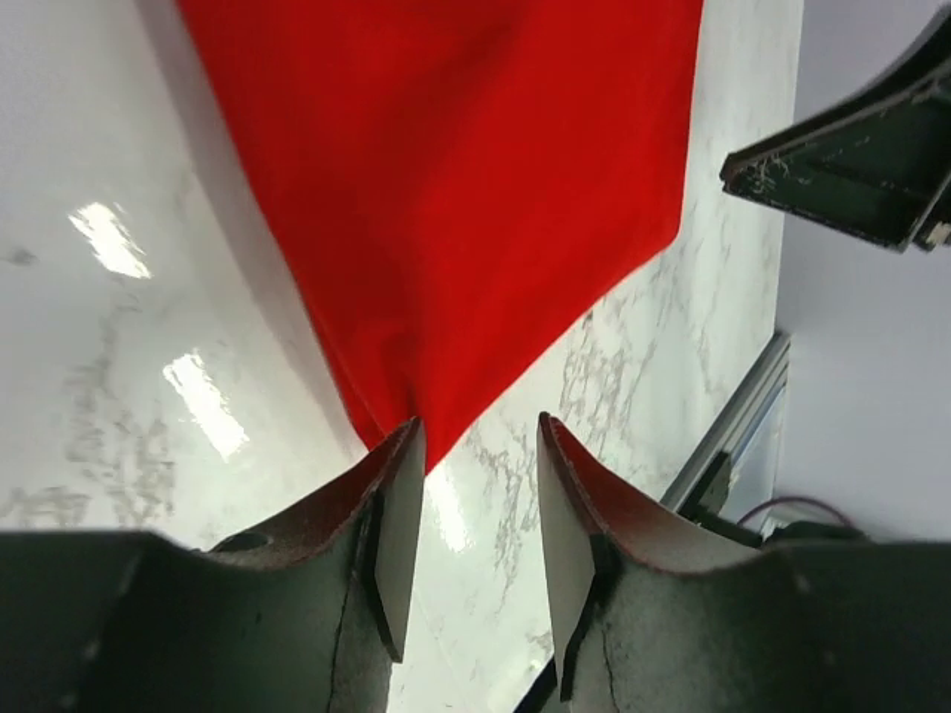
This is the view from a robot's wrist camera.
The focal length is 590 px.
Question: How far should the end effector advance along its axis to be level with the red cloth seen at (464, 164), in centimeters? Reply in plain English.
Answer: Along where the gripper points, the separation between its tips and the red cloth seen at (464, 164) is 9.1cm.

